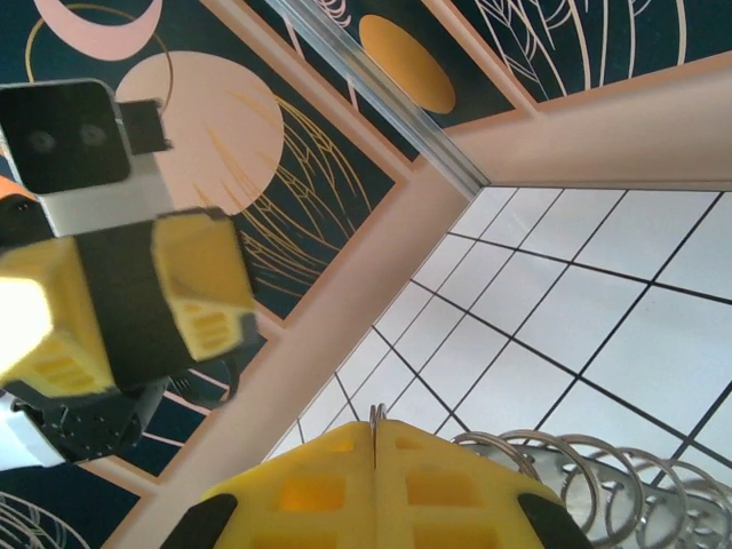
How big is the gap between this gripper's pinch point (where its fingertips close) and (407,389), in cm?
48.3

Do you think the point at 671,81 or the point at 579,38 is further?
the point at 579,38

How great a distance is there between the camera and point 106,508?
76.2 cm

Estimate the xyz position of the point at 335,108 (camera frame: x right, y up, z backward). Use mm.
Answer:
(-49, 278, -733)

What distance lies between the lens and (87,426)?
0.887 feet

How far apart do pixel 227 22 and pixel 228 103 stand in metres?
0.115

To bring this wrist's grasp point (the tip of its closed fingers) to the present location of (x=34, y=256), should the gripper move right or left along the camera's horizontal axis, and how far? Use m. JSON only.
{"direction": "left", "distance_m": 0.107}

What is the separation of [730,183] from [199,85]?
667mm

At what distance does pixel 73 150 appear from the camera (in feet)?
0.600

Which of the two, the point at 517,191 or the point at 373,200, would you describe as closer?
the point at 517,191

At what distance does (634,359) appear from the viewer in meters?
0.346

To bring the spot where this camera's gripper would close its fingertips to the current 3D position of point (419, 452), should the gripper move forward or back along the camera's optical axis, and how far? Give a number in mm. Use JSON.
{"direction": "back", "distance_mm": 17}

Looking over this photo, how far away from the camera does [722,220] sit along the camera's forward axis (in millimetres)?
362

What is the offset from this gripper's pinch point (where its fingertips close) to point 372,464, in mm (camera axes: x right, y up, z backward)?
(-1, 5, 21)

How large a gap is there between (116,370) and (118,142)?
0.312ft

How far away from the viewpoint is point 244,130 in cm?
70.6

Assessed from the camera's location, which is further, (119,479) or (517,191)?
(119,479)

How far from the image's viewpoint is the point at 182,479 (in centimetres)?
78.6

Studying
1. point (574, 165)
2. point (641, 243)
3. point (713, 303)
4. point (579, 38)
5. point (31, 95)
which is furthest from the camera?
point (574, 165)

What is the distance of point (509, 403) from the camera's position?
0.417 meters

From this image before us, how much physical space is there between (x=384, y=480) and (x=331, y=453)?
1.3 cm

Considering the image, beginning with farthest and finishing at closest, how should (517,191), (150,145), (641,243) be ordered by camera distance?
(517,191)
(641,243)
(150,145)

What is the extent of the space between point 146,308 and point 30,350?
7.2cm

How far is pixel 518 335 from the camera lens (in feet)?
1.525

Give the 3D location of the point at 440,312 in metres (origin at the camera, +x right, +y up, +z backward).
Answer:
(0.102, -0.046, -0.615)

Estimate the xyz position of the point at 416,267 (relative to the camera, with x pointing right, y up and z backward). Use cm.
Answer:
(9.3, 2.2, -82.2)

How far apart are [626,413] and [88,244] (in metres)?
0.352
